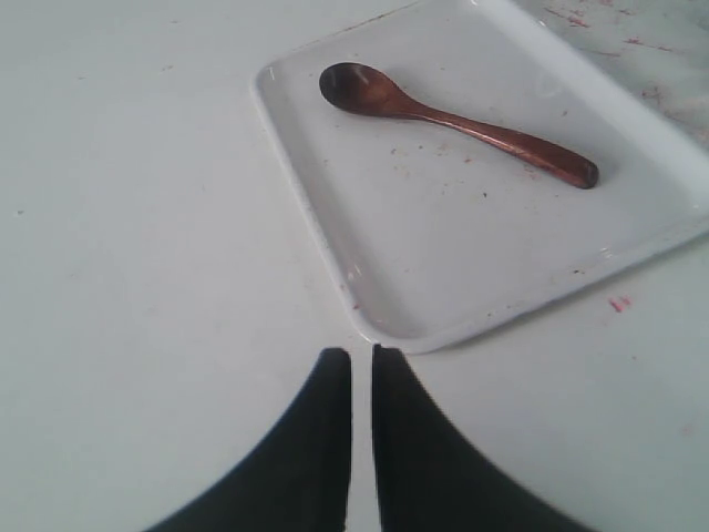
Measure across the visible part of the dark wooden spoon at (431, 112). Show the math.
Actual span ≈ 22.6 cm
Edges: (320, 76), (597, 167)
Apparent span = √((597 − 320)² + (167 − 76)²) = 292 px
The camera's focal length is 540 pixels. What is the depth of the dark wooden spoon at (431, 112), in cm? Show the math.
Distance from the camera = focal length × actual span ÷ apparent span = 540 × 22.6 ÷ 292 = 41.8 cm
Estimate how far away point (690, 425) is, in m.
0.27
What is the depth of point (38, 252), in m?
0.40
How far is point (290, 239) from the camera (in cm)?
38.0
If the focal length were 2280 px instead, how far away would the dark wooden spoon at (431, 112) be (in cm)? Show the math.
Distance from the camera = focal length × actual span ÷ apparent span = 2280 × 22.6 ÷ 292 = 176.5 cm
